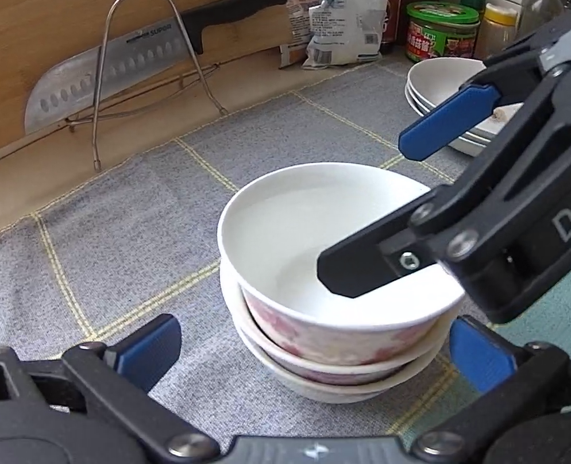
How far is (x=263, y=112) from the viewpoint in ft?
1.423

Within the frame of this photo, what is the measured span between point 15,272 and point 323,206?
23.3 cm

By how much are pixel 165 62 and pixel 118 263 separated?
7.87 inches

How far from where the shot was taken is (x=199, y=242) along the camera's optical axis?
30.0cm

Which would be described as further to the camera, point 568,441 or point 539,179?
point 539,179

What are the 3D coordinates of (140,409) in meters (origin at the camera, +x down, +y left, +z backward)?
(0.034, 0.028, -0.073)

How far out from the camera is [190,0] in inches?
14.73

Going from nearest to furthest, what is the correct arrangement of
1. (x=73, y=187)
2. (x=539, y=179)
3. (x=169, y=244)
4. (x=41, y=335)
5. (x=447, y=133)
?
(x=539, y=179)
(x=447, y=133)
(x=41, y=335)
(x=169, y=244)
(x=73, y=187)

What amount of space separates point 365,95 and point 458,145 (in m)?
0.147

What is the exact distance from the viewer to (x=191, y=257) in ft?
0.951

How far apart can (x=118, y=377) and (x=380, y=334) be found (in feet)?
0.296

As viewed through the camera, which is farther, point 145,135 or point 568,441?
point 145,135

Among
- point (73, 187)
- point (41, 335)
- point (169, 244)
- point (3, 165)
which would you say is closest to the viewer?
point (41, 335)

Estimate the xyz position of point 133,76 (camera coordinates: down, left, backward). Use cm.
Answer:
(-14.1, 14.2, -35.9)

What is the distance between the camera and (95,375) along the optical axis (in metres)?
0.085

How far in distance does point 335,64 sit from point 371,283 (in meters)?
0.448

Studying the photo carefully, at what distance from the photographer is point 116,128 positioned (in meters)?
0.418

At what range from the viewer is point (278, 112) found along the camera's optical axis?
1.424 ft

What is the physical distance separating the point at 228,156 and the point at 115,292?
0.542 feet

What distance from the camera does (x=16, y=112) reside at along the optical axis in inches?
11.98

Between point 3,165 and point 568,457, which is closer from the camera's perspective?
point 568,457

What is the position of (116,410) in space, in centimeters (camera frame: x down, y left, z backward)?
(3.4, 3.2, -7.2)

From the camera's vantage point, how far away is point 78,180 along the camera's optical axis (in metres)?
0.358
